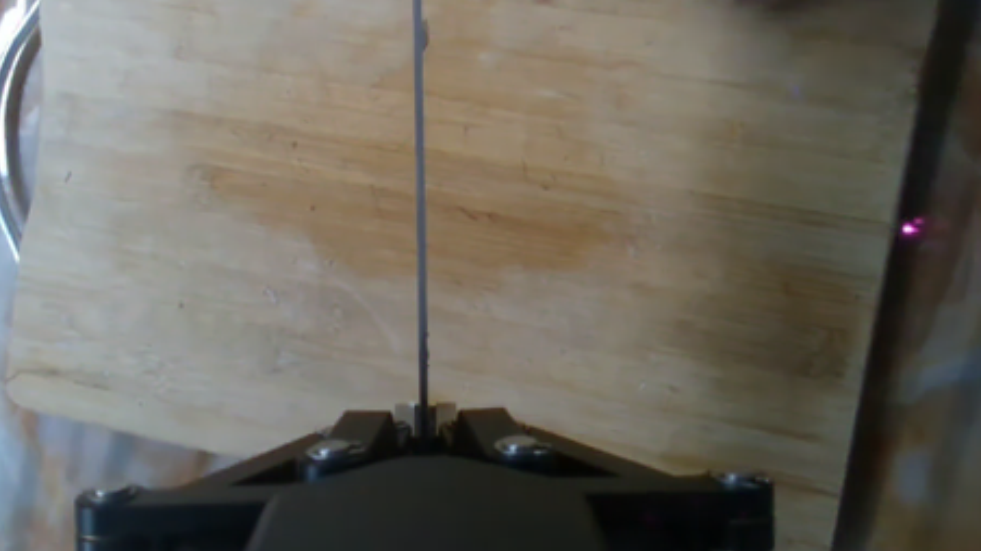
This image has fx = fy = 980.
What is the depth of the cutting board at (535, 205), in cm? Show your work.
True size ≈ 32.8 cm
Edges: (39, 145), (885, 249)
Size in the image = sqrt((885 - 39)^2 + (249 - 145)^2) = 852 px
Depth = focal length * true size / size in the image = 980 * 32.8 / 852 = 37.7 cm
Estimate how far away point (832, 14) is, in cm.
33.9
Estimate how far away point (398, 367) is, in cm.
38.3
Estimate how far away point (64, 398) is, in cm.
41.3
